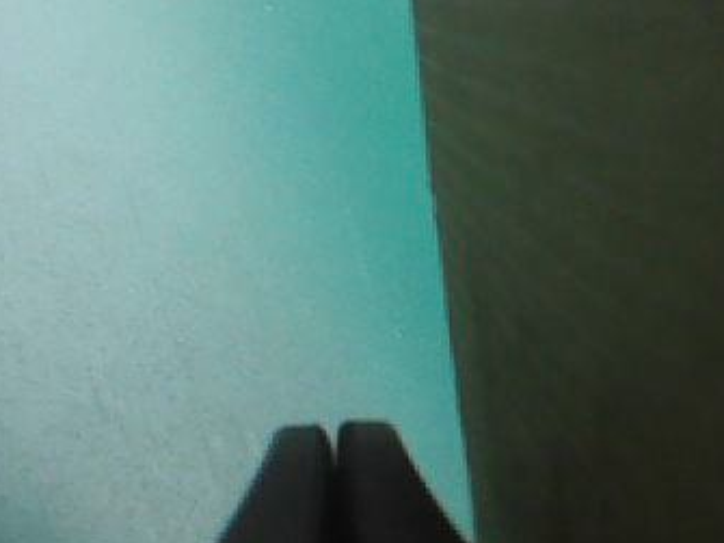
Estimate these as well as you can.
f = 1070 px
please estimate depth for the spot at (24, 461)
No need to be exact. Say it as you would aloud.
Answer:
thirty-nine centimetres
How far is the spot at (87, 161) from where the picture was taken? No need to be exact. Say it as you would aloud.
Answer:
forty-nine centimetres
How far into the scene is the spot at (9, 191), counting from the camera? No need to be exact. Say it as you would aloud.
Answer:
forty-four centimetres
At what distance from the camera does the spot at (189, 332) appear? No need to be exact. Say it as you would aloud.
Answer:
forty-seven centimetres
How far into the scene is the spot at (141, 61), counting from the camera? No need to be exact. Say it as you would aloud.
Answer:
fifty-six centimetres
